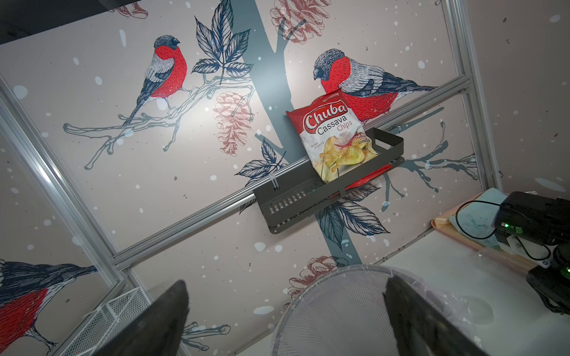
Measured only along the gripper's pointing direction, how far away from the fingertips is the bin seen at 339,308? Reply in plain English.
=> Looks like 159 mm.
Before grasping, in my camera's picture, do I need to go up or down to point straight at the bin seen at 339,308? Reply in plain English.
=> Down, toward the bin seen at 339,308.
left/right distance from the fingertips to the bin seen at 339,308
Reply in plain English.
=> 101 mm right or so.
